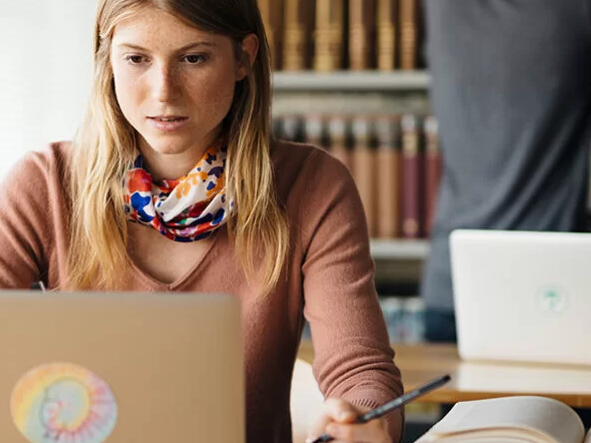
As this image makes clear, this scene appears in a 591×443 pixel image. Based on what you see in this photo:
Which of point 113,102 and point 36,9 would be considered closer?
point 113,102

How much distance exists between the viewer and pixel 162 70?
1540 millimetres

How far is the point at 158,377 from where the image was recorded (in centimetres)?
103

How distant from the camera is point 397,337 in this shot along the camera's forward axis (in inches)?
136

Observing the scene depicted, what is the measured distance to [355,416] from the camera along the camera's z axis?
1239mm

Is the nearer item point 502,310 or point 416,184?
point 502,310

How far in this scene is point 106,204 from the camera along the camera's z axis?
1.65m

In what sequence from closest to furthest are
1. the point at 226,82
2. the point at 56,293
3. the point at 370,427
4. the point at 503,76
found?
the point at 56,293 → the point at 370,427 → the point at 226,82 → the point at 503,76

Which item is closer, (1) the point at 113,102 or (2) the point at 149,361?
(2) the point at 149,361

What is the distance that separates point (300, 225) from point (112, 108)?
0.29m

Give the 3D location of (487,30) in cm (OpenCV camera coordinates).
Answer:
(43, -43, 297)

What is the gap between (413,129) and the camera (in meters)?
3.40

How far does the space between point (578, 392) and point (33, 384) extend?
1.27 m

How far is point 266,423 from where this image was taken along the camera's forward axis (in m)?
1.74

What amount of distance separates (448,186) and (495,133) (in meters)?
0.18

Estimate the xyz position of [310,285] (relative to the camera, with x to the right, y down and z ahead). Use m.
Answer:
(0.02, 0.08, 1.66)

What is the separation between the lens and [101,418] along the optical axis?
103 centimetres

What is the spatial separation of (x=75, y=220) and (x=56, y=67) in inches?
58.6

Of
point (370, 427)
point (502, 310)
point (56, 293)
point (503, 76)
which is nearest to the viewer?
point (56, 293)

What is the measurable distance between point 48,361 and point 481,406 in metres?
0.49

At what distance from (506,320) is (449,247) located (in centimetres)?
69

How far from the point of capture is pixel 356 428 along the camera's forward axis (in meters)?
1.24

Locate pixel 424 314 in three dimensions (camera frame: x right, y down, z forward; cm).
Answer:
(31, 22, 313)
